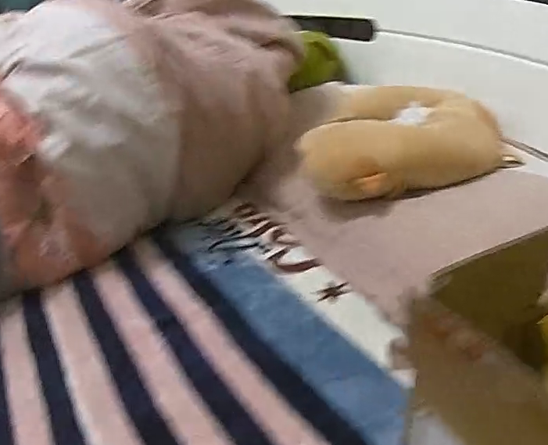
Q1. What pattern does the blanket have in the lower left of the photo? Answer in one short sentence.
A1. It has alternating pink and dark navy stripes.

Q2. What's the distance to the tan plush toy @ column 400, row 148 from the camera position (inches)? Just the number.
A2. 22.3

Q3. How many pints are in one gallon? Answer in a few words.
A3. Eight pints

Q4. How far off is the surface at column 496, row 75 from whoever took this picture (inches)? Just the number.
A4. 30.4

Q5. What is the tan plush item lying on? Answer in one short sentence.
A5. The tan plush item is lying on a pale pinkish sheet on the bed.

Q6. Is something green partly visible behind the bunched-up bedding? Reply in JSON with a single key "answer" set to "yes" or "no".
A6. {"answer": "yes"}

